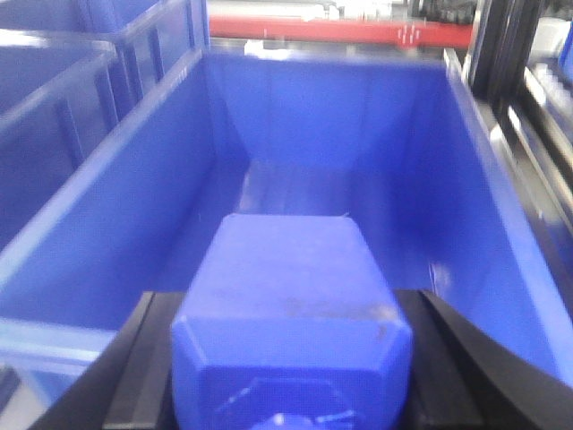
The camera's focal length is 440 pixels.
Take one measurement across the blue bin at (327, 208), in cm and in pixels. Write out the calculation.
Real span ≈ 35.6 cm
Edges: (63, 186), (528, 225)
Apparent span = sqrt((528 - 63)^2 + (225 - 186)^2) = 467 px
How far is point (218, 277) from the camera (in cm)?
8.5
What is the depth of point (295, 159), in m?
0.68
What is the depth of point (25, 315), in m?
0.30
